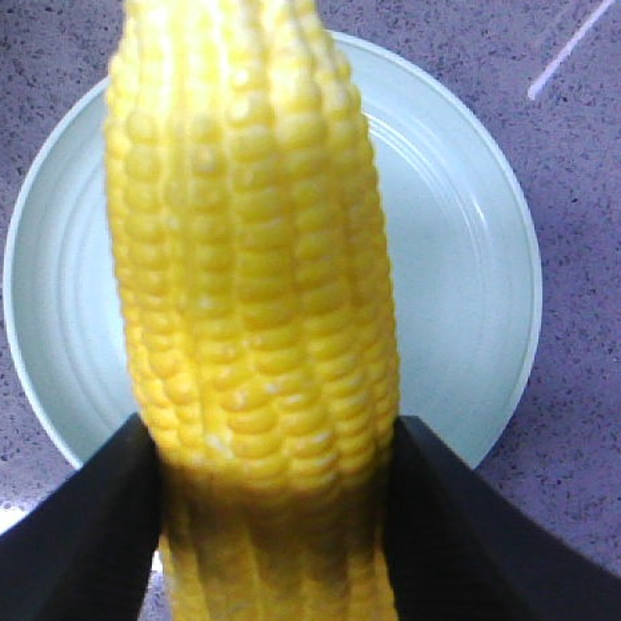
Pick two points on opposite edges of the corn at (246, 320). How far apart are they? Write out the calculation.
Real size ≈ 4.2 cm
Opposite edges: (126, 330), (392, 308)
Size in the image = √((392 - 126)² + (330 - 308)²) = 267 px
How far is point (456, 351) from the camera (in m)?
0.261
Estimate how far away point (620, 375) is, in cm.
27.9
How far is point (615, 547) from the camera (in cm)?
26.6
